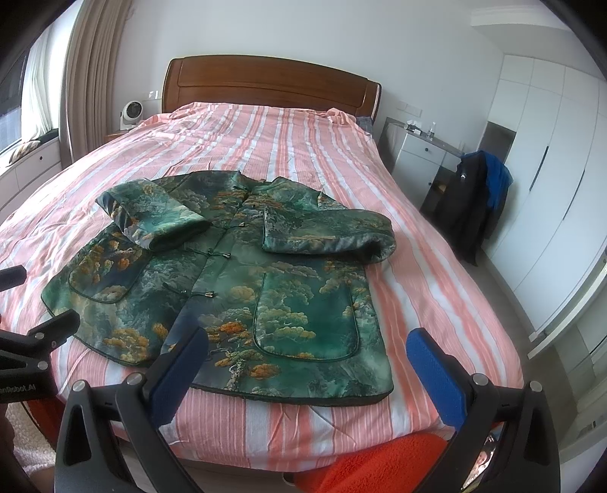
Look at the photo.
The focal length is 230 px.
Prompt: Report the depth value at the wooden headboard near 266,87. [meters] Use a full sentence.
Response: The distance between the lens and the wooden headboard near 266,87 is 1.46 m.

Prompt: Can you tell how far the white fan is from the camera in meters? Use a full sentence.
Response: The distance between the lens and the white fan is 1.33 m.

Prompt: How far back from the lens is the white dresser near 421,159 in meters? Use a full sentence.
Response: The camera's distance to the white dresser near 421,159 comes out to 1.61 m.

